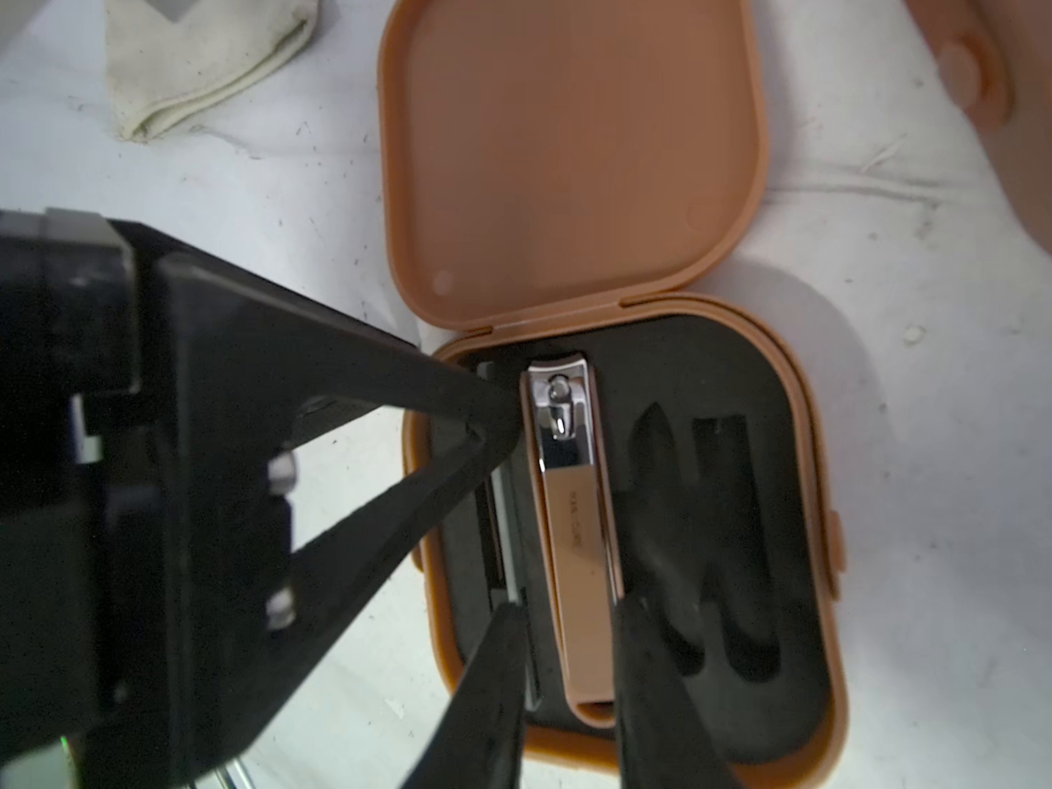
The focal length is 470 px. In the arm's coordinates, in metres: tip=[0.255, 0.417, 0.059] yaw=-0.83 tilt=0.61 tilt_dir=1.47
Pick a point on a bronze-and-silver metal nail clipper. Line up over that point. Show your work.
Bronze-and-silver metal nail clipper: at (578, 524)
Spot straight below the gripper: (603, 581)
Offset right in the image: about -0.006 m
Offset up in the image: about 0.012 m
Image right, in the arm's axes = (cos(yaw), sin(yaw)) = (cos(-0.83), sin(-0.83)) = (0.675, -0.738)
Image up, in the arm's axes = (-sin(yaw), cos(yaw)) = (0.738, 0.675)
Move = offset right * image right + offset up * image up = -0.006 * (0.675, -0.738) + 0.012 * (0.738, 0.675) = (0.005, 0.013) m
Target = tip + move = (0.255, 0.417) + (0.005, 0.013) = (0.260, 0.430) m
Distance to move = sqrt(0.005^2 + 0.013^2) = 0.014 m
Already lined up (within 0.02 m)? 0.014 < 0.02, so yes
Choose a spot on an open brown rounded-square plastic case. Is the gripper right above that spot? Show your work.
Open brown rounded-square plastic case: at (818, 457)
Spot straight below the gripper: (603, 581)
Offset right in the image: about 0.045 m
Offset up in the image: about 0.032 m
Image right, in the arm's axes = (cos(yaw), sin(yaw)) = (cos(-0.83), sin(-0.83)) = (0.675, -0.738)
Image up, in the arm's axes = (-sin(yaw), cos(yaw)) = (0.738, 0.675)
Move = offset right * image right + offset up * image up = 0.045 * (0.675, -0.738) + 0.032 * (0.738, 0.675) = (0.054, -0.012) m
Target = tip + move = (0.255, 0.417) + (0.054, -0.012) = (0.309, 0.405) m
Distance to move = sqrt(0.054^2 + (-0.012)^2) = 0.055 m
Lined up (within 0.02 m)? 0.055 >= 0.02, so no
